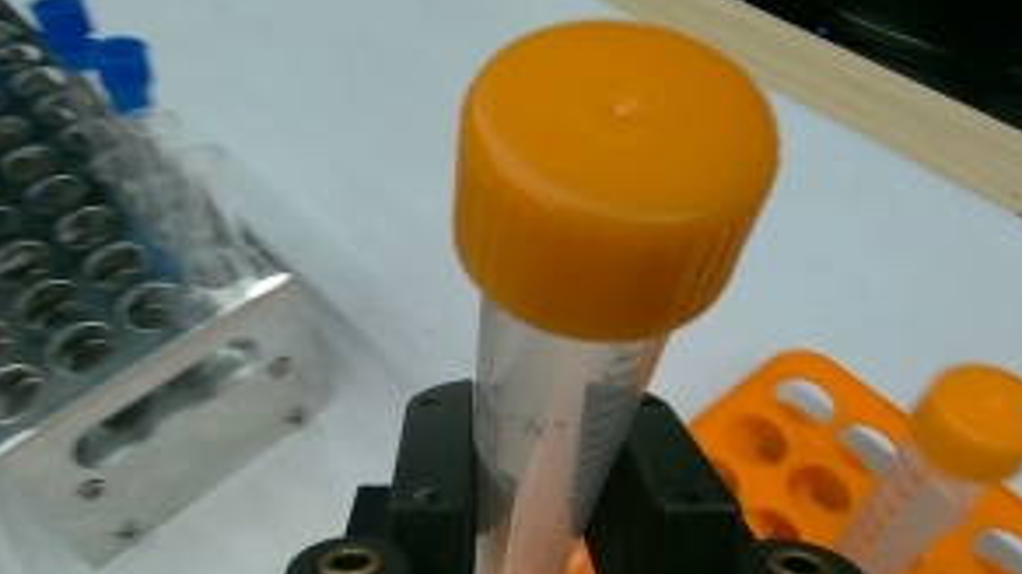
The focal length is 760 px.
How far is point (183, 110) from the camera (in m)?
0.41
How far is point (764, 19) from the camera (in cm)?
48.4
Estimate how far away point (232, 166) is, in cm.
38.3
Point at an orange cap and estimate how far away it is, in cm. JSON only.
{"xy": [981, 414], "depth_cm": 13.5}
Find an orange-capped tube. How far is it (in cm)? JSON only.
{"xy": [617, 120], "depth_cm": 4.1}
